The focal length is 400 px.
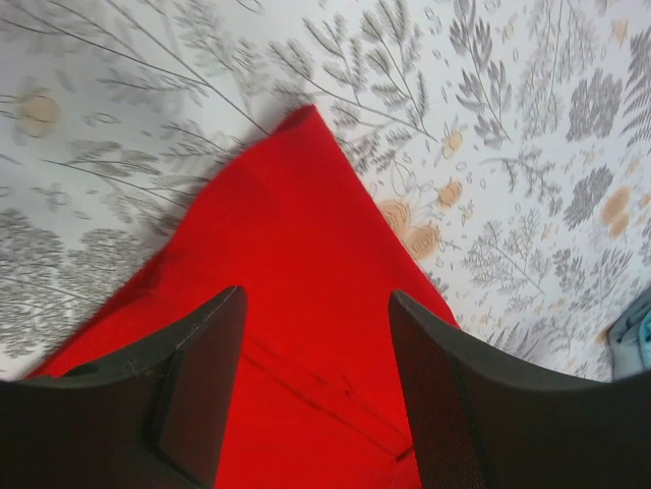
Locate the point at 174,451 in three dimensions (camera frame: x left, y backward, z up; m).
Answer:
(0.029, -0.080, -0.041)

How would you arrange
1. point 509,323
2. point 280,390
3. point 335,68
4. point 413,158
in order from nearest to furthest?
1. point 335,68
2. point 413,158
3. point 280,390
4. point 509,323

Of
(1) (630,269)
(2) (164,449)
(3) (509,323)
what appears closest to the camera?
(2) (164,449)

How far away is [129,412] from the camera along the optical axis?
61mm

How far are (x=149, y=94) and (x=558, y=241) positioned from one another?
0.373 m

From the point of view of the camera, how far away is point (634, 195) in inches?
15.85

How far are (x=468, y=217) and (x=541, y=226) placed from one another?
0.332ft

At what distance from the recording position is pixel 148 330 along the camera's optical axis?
20.7cm

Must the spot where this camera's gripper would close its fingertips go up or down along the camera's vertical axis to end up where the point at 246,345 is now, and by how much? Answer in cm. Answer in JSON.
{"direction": "down", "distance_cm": 4.3}

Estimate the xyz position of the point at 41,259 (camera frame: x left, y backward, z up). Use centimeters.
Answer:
(12.3, -17.5, -0.5)

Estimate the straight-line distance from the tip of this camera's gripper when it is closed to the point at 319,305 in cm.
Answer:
11.5

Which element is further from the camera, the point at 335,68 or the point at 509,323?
the point at 509,323

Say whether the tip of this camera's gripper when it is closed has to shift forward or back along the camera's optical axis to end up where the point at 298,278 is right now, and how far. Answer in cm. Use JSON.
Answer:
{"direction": "forward", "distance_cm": 9.3}

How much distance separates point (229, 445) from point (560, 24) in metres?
0.362

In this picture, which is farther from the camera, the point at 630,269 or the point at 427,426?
the point at 630,269

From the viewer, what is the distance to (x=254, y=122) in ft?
0.622

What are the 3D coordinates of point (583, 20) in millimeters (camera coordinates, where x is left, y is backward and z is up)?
(-171, -254, 146)

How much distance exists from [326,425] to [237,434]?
8.2 cm

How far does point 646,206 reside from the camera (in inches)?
16.82

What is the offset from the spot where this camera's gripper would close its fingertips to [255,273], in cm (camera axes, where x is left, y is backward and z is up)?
(3.3, -7.5, 0.4)

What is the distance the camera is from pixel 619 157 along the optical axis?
0.354m

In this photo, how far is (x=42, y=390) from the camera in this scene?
0.138 feet

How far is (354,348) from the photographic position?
30.0 centimetres

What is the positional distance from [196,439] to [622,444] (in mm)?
84

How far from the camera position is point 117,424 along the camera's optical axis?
58 millimetres

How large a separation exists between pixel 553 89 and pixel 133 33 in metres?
0.265
